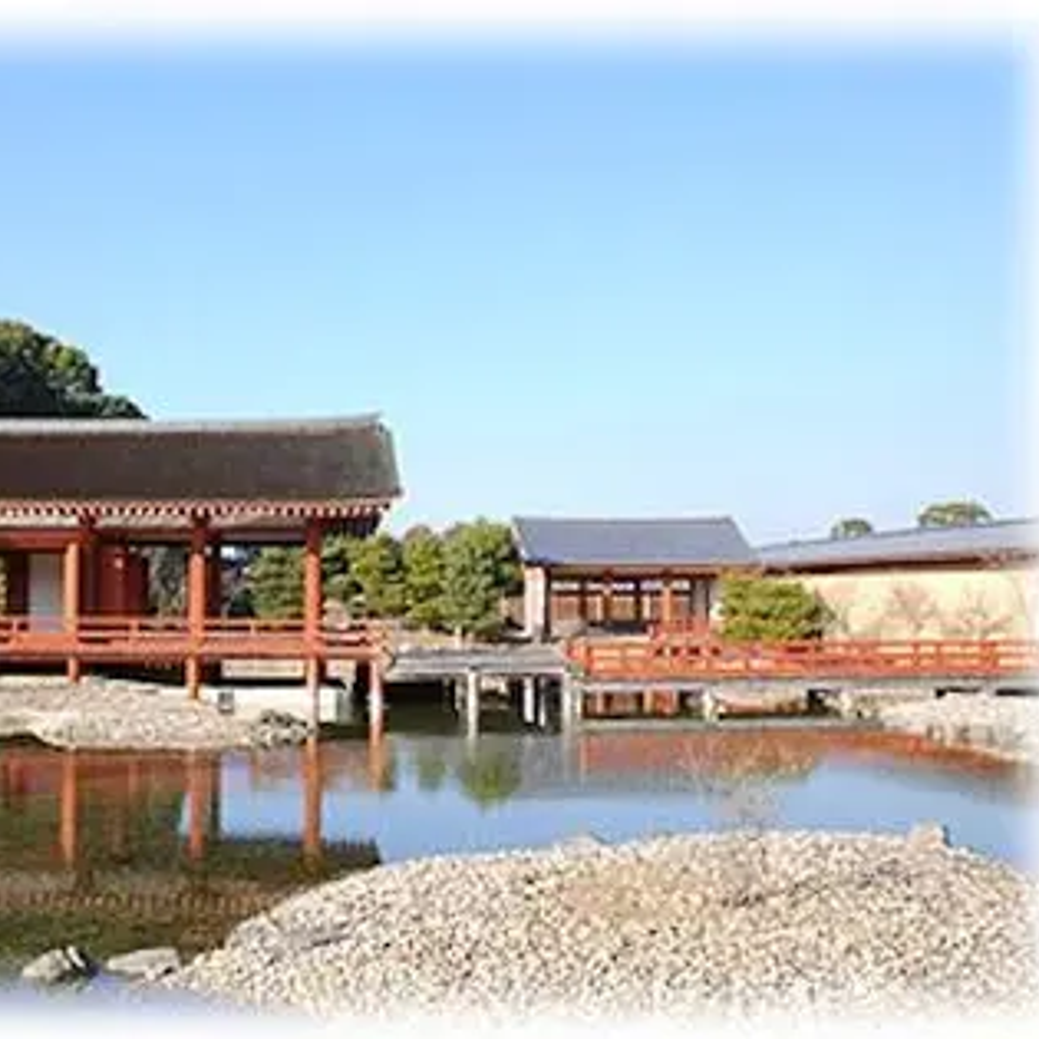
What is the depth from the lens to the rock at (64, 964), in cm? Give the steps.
Opposite edges: (19, 975), (99, 965)
Real span across the line of sight ~ 37.0 cm
Apparent span = sqrt((99 - 19)**2 + (975 - 965)**2) = 81 px
Focal length ~ 1560 px
Depth = focal length * real span / apparent span = 1560 * 37.0 / 81 = 712.6 cm
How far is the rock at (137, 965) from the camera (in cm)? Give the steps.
Opposite edges: (103, 970), (183, 959)
Real span across the line of sight ~ 37.6 cm
Apparent span = sqrt((183 - 103)**2 + (970 - 959)**2) = 81 px
Depth = focal length * real span / apparent span = 1560 * 37.6 / 81 = 724.1 cm
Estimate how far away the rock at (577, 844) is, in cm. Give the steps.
Opposite edges: (554, 842), (607, 844)
Real span across the line of sight ~ 33.7 cm
Apparent span = sqrt((607 - 554)**2 + (844 - 842)**2) = 53 px
Depth = focal length * real span / apparent span = 1560 * 33.7 / 53 = 991.9 cm
